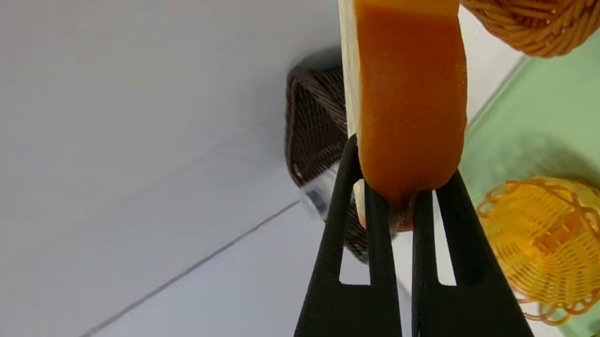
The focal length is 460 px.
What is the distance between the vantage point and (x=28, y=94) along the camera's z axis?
1.060 feet

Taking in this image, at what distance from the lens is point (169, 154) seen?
1.614 feet

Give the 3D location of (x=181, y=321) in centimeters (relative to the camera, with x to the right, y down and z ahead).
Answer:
(-20.9, 27.4, 84.7)

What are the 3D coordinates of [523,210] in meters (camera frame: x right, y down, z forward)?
(0.197, 0.037, 0.381)

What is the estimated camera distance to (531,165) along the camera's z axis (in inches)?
15.11

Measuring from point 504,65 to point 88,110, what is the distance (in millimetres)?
330

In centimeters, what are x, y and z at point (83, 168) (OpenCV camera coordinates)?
(-19.0, 0.0, 42.8)

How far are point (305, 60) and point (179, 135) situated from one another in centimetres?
15.4

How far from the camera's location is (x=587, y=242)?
1.125ft

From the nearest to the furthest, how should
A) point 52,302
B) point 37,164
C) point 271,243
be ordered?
point 37,164
point 52,302
point 271,243

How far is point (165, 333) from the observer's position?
0.837m

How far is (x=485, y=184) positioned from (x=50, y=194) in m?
0.414

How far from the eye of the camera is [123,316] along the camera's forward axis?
2.771 ft

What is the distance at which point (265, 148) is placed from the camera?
0.630 m

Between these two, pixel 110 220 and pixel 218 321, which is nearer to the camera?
pixel 110 220

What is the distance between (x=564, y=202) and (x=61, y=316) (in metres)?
0.670

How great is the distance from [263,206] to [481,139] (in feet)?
1.612

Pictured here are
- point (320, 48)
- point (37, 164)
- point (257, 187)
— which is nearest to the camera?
point (37, 164)

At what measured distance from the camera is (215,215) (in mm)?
726

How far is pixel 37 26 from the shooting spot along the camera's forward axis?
28.4cm

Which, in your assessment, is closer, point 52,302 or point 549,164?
point 549,164

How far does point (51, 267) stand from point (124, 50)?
328 millimetres
